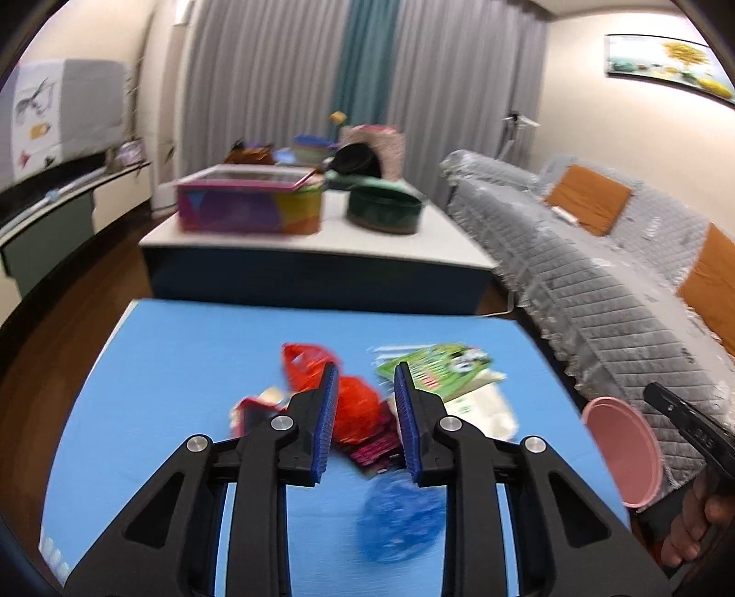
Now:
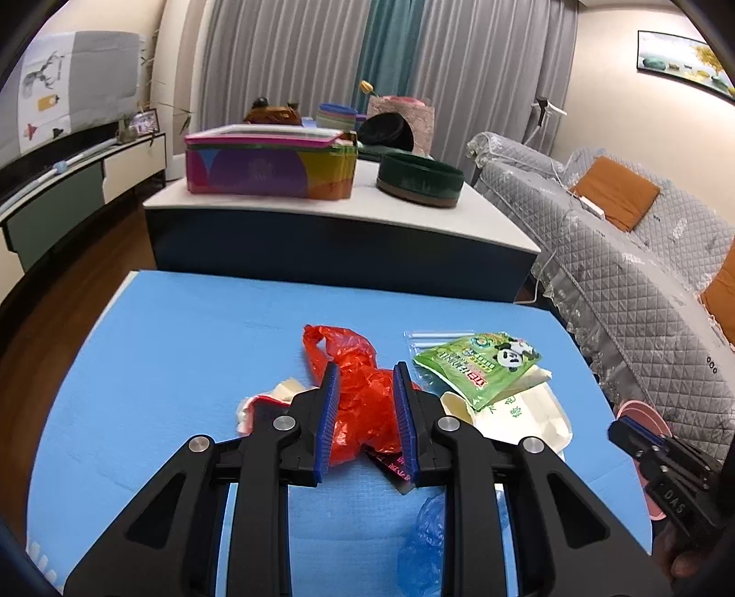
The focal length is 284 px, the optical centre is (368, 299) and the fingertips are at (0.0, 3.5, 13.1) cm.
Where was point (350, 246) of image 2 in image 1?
[320, 275]
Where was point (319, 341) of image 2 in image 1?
[297, 356]
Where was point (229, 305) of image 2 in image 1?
[217, 329]
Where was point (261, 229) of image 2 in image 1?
[243, 263]
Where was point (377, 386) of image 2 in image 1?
[350, 391]
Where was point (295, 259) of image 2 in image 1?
[273, 287]
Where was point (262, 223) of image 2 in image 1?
[245, 258]
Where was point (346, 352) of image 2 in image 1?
[315, 364]
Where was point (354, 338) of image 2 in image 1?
[324, 353]
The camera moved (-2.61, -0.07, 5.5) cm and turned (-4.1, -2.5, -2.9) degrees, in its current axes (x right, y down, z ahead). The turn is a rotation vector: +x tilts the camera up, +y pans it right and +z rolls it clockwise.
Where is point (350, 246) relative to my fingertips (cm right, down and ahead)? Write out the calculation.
Same point in image 1: (320, 275)
Lens distortion: small
With the camera's turn undone = (320, 275) rotated by (4.1, 2.5, 2.9) degrees = (334, 252)
Disparity in x = 334 − 350 = -16 px
Pixels from centre = 334 − 368 = -34 px
Depth = (focal length × move right − pixels from centre × move ahead) ÷ disparity = (284 × (-2.61) − (-34) × 5.5) ÷ (-16) = (-741.24 − (-187)) ÷ (-16) = -554.24 ÷ (-16) = 34.6 cm
Right of the camera = (x − centre x) × depth ÷ focal length = (350 − 368) × 34.6 ÷ 284 = -2.2 cm
Down from the camera = (y − centre y) × depth ÷ focal length = (246 − 299) × 34.6 ÷ 284 = -6.5 cm
Offset = (right, down, depth) − fingertips = (-2.2, -6.5, 34.6) − (0.0, 3.5, 13.1) = (-2.2, -10.0, 21.5) cm
Would the fingertips close on that exact spot? no
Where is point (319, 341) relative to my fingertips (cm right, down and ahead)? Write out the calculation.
Same point in image 1: (297, 356)
Lens distortion: too large to triangulate
Estimated depth ≈ 27.0 cm
Right of the camera = (x − centre x) × depth ÷ focal length = (319 − 368) × 27.0 ÷ 284 = -4.7 cm
Down from the camera = (y − centre y) × depth ÷ focal length = (341 − 299) × 27.0 ÷ 284 = 4.0 cm
Offset = (right, down, depth) − fingertips = (-4.7, 4.0, 27.0) − (0.0, 3.5, 13.1) = (-4.7, 0.5, 13.9) cm
Would the fingertips close on that exact spot? no
